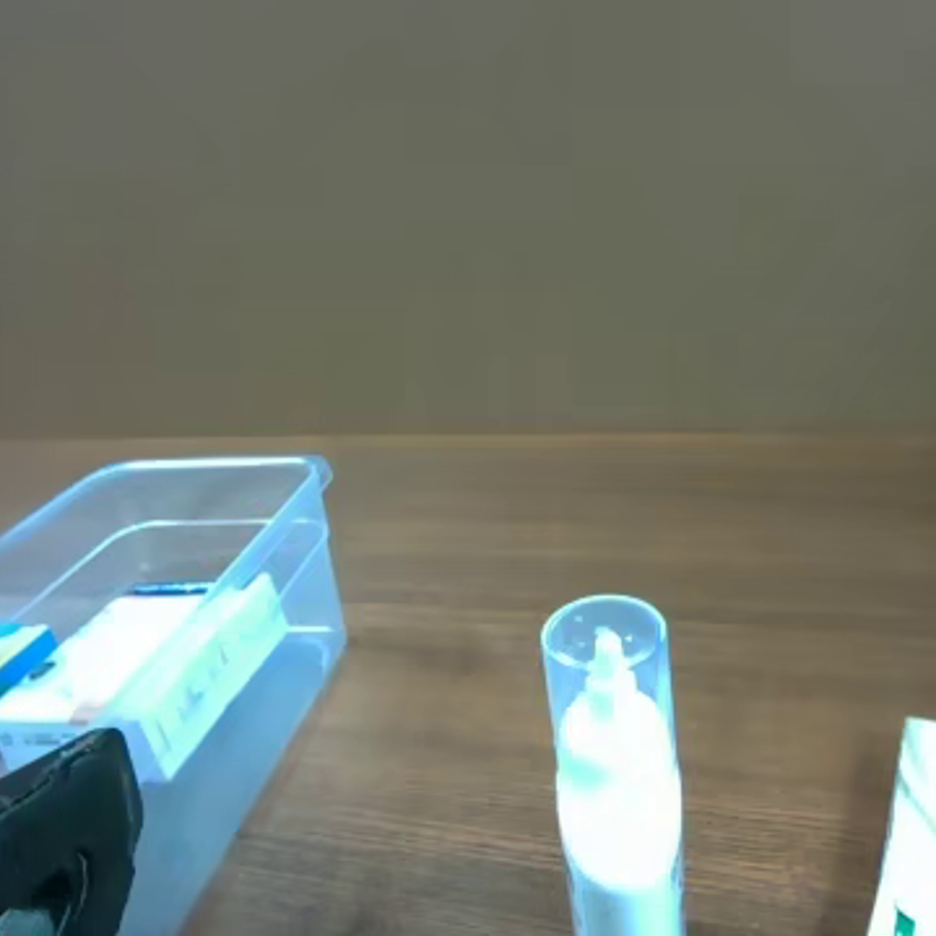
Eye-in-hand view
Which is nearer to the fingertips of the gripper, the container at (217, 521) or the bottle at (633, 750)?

Of the container at (217, 521) and the bottle at (633, 750), the fingers are closer to the bottle.

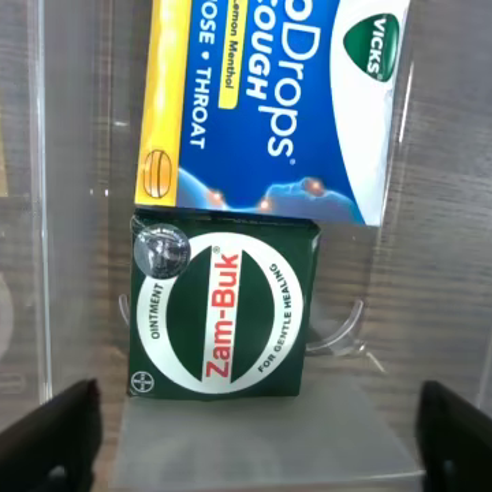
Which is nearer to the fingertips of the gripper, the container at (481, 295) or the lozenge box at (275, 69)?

Of the container at (481, 295) and the lozenge box at (275, 69), the fingers are closer to the lozenge box.

